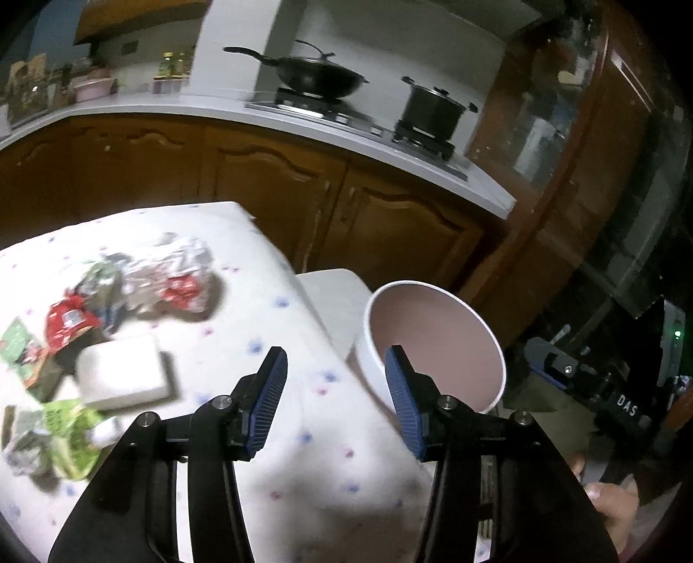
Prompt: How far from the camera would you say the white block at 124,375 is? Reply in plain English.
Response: By my estimate, the white block at 124,375 is 5.7 in from the camera.

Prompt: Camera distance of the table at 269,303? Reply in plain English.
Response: By my estimate, the table at 269,303 is 11.0 in from the camera.

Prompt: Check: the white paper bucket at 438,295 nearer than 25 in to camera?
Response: yes

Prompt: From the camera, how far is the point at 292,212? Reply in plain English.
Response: The depth of the point at 292,212 is 30.2 in.

